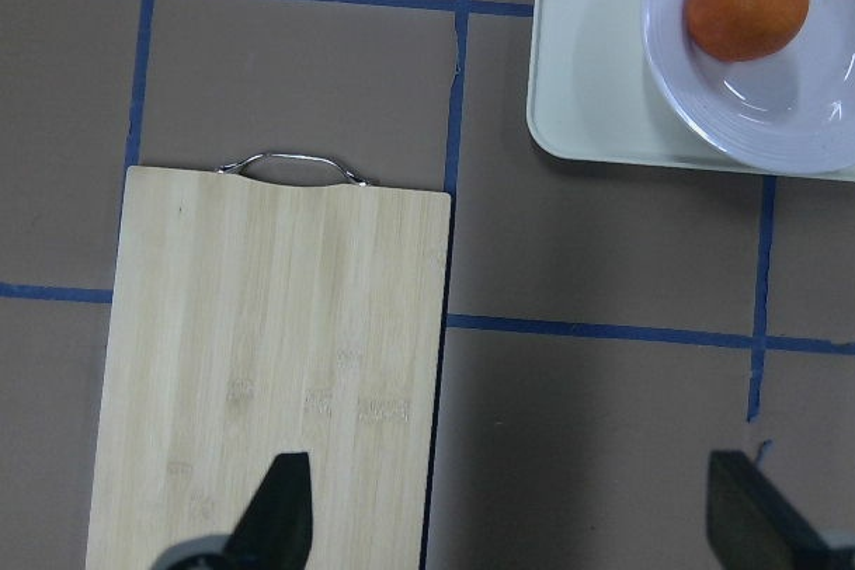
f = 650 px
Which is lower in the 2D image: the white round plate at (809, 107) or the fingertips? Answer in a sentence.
The fingertips are lower in the 2D image.
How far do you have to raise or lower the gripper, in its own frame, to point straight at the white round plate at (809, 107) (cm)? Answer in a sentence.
The gripper's vertical error to the white round plate at (809, 107), expressed in its own frame, is 11.9 cm up.
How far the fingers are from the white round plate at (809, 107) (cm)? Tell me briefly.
Around 44.7 cm to the white round plate at (809, 107).
